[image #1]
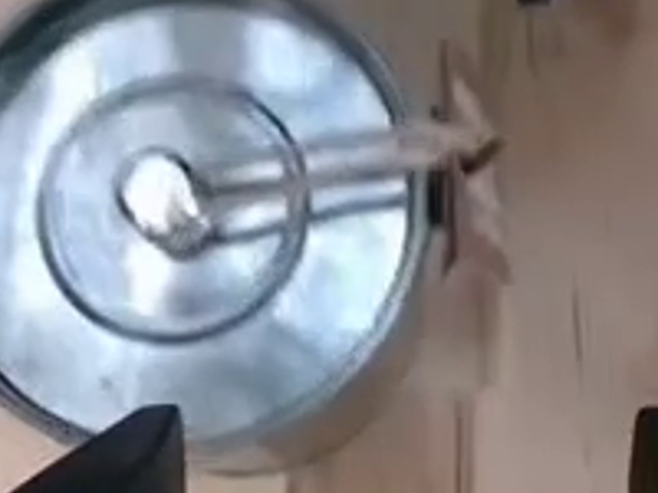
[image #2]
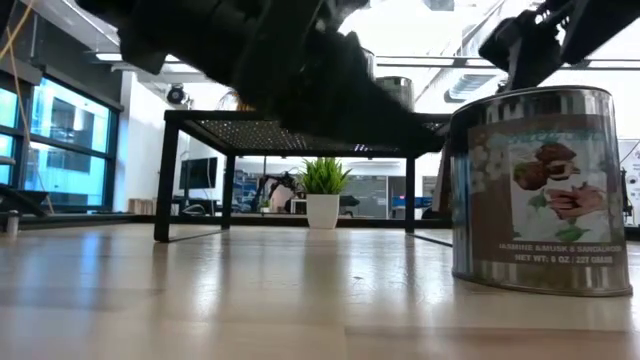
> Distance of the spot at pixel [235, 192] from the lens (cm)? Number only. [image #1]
15.4
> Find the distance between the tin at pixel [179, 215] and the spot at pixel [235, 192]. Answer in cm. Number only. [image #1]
0.9
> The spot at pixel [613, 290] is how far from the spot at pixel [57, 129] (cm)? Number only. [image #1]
12.9
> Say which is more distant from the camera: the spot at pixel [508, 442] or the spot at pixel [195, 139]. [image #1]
spot at pixel [508, 442]
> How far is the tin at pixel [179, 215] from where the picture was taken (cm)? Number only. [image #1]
15.2
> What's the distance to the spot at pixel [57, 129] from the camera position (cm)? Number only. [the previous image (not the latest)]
16.0
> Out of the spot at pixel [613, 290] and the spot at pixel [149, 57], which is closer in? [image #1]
spot at pixel [149, 57]
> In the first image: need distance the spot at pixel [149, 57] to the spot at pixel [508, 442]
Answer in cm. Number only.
11.6
